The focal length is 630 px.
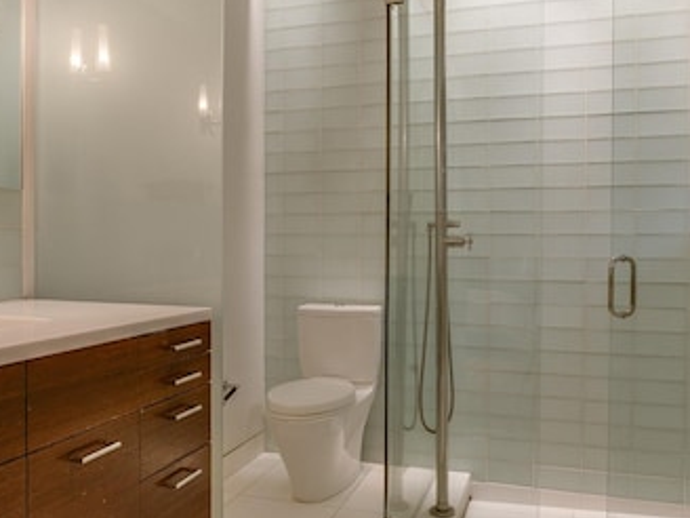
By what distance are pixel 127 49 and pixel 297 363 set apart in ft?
6.18

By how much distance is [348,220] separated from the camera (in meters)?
3.20

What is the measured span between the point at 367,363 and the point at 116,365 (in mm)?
1782

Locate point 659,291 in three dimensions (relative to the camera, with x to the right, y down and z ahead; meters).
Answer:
(1.23, 0.12, 2.52)

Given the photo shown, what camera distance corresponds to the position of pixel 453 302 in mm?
2479

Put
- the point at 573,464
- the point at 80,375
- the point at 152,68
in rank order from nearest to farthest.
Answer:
the point at 80,375, the point at 152,68, the point at 573,464

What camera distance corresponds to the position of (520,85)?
2600mm

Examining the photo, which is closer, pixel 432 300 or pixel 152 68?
pixel 152 68

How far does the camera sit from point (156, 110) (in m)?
1.81

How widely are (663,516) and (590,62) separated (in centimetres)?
188

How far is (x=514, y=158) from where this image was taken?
2.55 m

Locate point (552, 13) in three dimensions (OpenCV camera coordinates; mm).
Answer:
(921, -1095, 2813)

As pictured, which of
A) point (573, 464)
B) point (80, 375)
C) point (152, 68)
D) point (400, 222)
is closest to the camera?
point (80, 375)

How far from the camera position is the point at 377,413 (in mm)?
3130

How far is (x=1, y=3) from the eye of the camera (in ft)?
5.85

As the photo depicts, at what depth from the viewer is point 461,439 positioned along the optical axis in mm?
2519

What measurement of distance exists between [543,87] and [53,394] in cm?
235

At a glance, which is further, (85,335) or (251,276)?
(251,276)

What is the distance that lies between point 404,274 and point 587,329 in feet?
3.11

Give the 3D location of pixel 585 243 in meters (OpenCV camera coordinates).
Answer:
(1.03, -0.07, 2.76)

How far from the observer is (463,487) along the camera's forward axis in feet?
8.30

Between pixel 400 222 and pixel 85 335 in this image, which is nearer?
pixel 85 335

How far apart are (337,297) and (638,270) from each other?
4.53 ft
